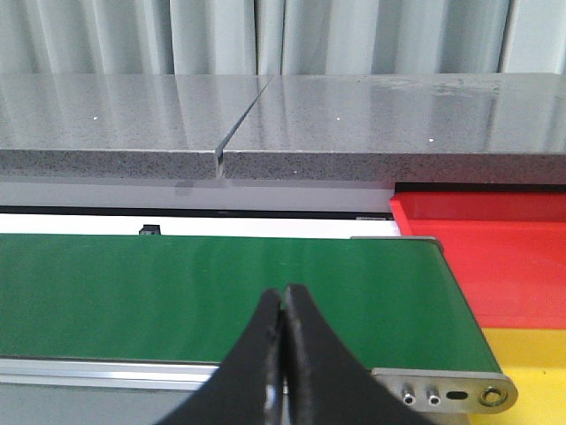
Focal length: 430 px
Q1. The green conveyor belt seen at (x=175, y=298) is where the yellow tray seen at (x=531, y=354) has to end up. Which way does it move, left or right?
A1. Left

Q2. Would going 30 cm forward take the gripper's fingertips beyond the yellow tray seen at (x=531, y=354)? Write 1 for yes and 0 for no.
A2. 1

